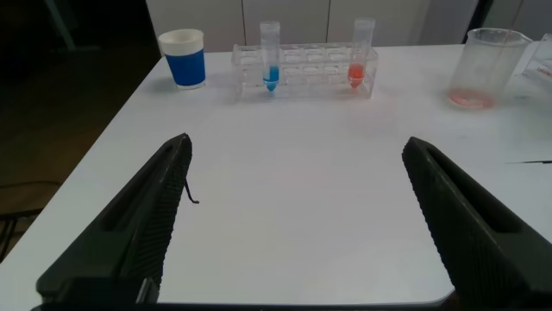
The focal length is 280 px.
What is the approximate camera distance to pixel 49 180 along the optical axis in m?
1.438

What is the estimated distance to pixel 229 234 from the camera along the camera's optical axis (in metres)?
0.285

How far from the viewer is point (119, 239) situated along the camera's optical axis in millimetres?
68

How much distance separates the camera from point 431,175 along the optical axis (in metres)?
0.095

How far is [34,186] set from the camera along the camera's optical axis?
1397 mm

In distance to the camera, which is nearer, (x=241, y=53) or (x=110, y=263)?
(x=110, y=263)

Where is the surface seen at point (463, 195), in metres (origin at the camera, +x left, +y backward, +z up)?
(-0.060, -0.086, -0.013)

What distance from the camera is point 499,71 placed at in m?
0.403

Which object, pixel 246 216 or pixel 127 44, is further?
pixel 127 44

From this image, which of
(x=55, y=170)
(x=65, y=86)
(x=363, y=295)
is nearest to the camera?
(x=363, y=295)

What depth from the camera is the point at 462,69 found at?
43.2cm

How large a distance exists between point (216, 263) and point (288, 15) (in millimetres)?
1277

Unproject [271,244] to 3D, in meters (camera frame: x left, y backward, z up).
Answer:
(0.000, -0.275, -0.088)

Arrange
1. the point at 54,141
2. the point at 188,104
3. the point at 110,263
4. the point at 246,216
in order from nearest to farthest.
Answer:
the point at 110,263 < the point at 246,216 < the point at 188,104 < the point at 54,141

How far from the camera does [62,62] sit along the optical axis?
2.599m

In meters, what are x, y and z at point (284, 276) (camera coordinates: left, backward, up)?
(-0.012, -0.251, -0.110)

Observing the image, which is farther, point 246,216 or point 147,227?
point 246,216

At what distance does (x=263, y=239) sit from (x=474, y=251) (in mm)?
223

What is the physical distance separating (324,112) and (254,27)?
1.033 m

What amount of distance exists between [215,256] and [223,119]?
0.234 m

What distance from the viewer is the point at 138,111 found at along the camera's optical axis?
1.549 feet

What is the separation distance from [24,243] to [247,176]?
0.241 metres

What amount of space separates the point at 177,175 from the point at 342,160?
0.963 feet
